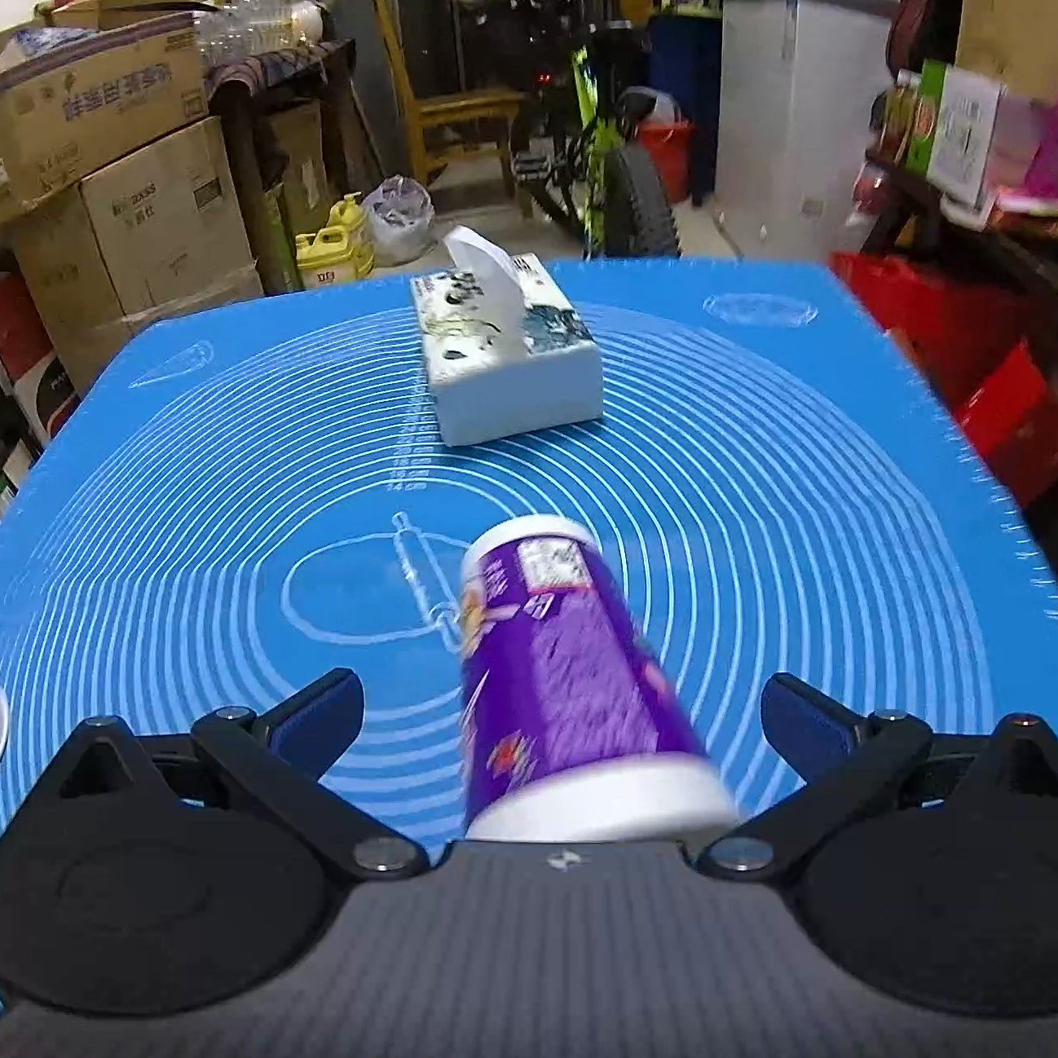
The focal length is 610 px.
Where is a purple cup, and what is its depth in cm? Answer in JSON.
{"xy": [565, 675], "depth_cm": 15.5}
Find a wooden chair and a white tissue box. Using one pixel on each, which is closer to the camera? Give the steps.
Wooden chair: pixel (459, 104), depth ≈ 145.5 cm
White tissue box: pixel (508, 361), depth ≈ 29.0 cm
Depths: 29.0 < 145.5
Closer to the camera: white tissue box
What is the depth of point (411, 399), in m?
0.36
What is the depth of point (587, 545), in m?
0.21
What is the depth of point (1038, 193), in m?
0.52
